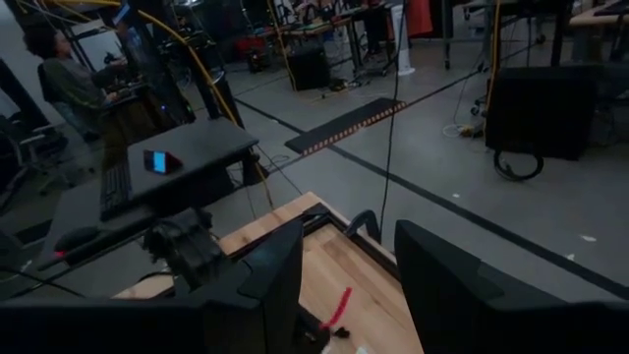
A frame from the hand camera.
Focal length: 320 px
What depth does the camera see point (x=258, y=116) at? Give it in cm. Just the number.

471.1

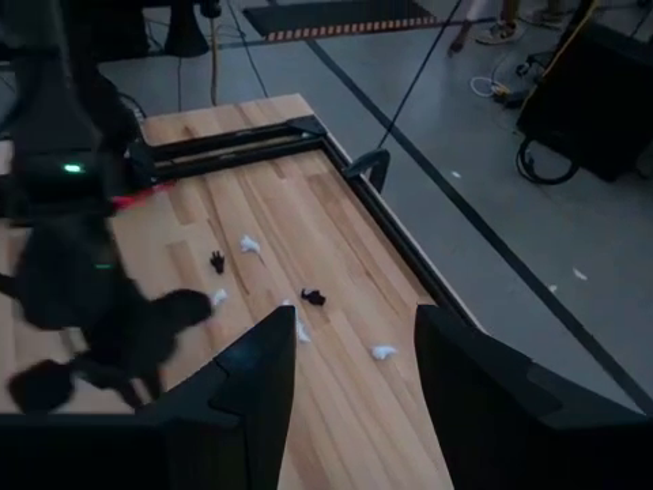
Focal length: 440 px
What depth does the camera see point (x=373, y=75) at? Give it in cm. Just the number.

282.3

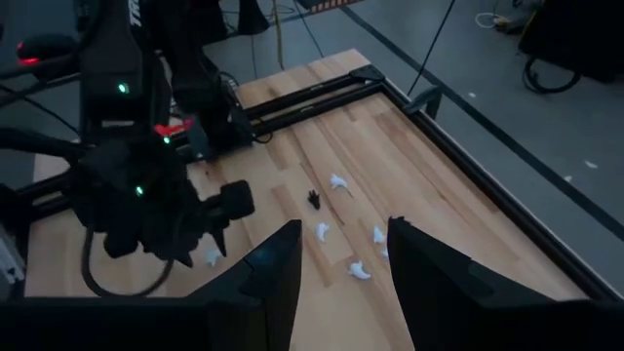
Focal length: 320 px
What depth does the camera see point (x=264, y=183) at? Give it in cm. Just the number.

57.6

